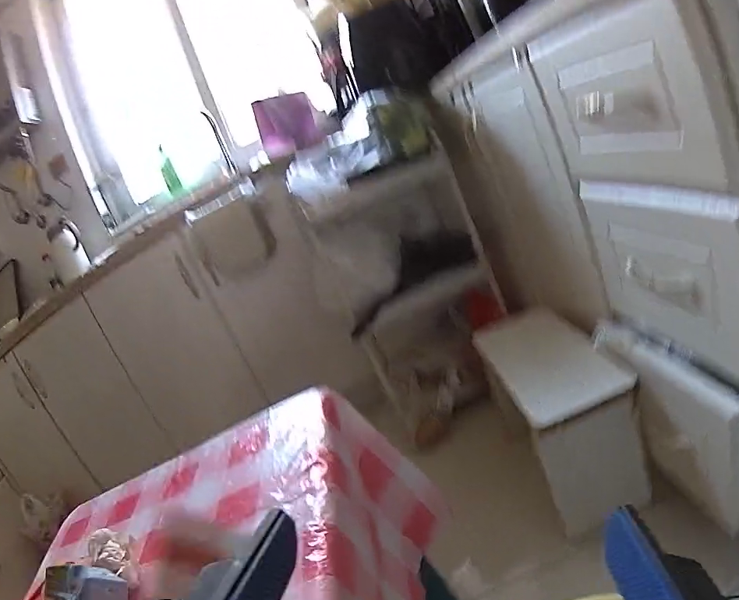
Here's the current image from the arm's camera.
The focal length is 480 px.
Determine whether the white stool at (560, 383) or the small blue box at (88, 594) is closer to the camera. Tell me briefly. It looks like the small blue box is nearer.
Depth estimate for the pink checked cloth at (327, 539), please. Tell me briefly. 323 millimetres from the camera.
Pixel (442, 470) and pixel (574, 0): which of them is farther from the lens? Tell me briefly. pixel (442, 470)
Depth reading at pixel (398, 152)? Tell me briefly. 1036 millimetres.
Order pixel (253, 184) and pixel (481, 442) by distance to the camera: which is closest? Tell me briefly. Pixel (481, 442) is closer to the camera.
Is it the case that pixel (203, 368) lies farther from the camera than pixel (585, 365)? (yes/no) yes
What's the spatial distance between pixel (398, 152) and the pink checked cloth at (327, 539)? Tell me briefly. About 878 millimetres, straight-line.
